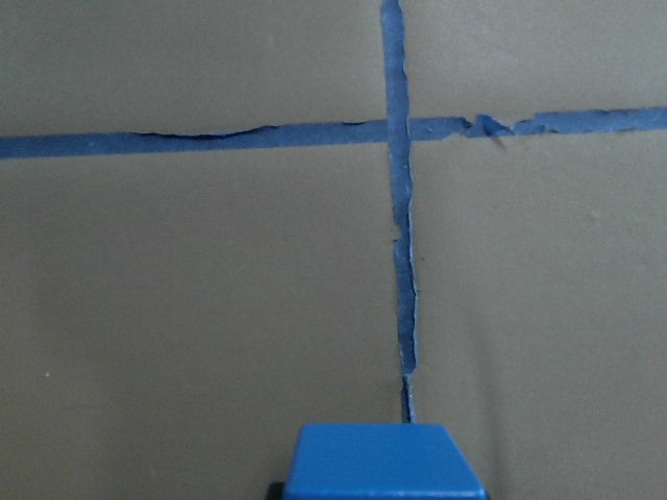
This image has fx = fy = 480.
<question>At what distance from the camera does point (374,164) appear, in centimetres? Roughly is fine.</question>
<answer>21 cm.</answer>
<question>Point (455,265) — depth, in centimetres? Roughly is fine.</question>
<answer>20 cm.</answer>
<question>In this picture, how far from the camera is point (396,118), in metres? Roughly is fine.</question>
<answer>0.21 m.</answer>
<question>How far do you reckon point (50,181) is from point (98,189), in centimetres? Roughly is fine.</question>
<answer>2 cm.</answer>
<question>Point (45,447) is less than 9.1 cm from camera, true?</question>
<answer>No.</answer>
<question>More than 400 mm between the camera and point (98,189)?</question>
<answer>No.</answer>
